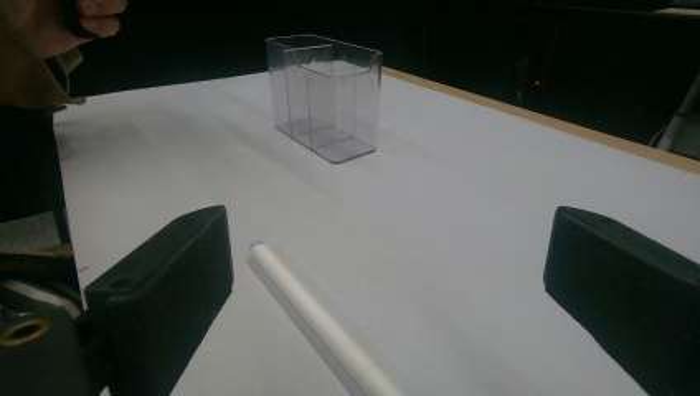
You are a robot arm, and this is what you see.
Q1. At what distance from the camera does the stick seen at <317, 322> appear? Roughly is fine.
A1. Roughly 19 cm.

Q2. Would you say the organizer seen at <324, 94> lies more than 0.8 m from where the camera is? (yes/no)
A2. No.

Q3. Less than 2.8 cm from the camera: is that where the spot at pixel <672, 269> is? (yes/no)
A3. No.

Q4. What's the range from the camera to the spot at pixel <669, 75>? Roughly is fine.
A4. Roughly 141 cm.

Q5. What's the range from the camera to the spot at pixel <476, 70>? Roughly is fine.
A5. Roughly 173 cm.

